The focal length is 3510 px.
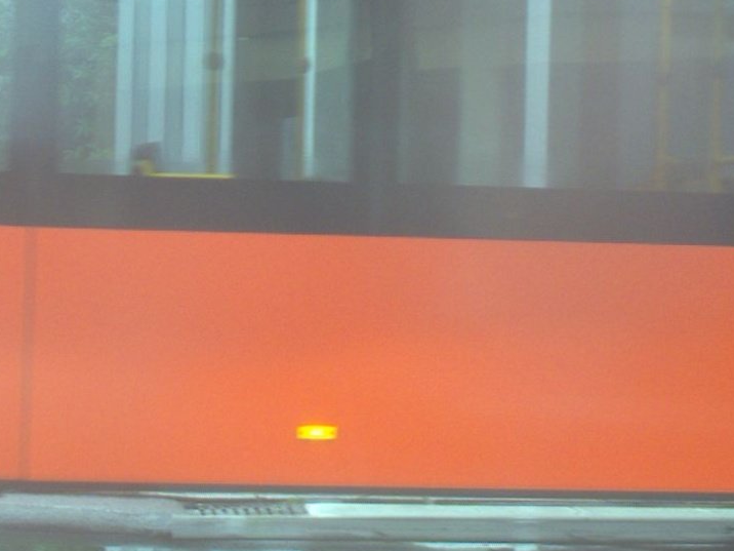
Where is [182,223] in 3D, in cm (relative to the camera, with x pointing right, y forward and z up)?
(-50, 954, 14)

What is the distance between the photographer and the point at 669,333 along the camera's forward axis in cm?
1199

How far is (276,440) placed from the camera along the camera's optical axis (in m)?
9.65

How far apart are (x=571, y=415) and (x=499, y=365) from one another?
295mm

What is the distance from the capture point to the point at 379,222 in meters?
11.7

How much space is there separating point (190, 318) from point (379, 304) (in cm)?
65

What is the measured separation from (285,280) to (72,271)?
712 millimetres

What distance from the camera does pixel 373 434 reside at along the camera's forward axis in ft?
37.7

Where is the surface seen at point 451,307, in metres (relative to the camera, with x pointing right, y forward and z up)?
(0.28, 11.85, -0.11)

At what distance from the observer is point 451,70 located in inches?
464

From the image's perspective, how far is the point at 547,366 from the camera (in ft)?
39.0

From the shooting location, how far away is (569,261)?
11.9 m

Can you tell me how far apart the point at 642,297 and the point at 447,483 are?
92 cm

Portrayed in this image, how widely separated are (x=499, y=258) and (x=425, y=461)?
0.72 meters

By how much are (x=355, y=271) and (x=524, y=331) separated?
0.61 m

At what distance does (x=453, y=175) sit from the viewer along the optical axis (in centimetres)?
1188

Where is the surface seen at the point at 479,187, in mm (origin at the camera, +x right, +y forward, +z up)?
(379, 11907, 295)

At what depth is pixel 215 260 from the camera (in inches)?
459
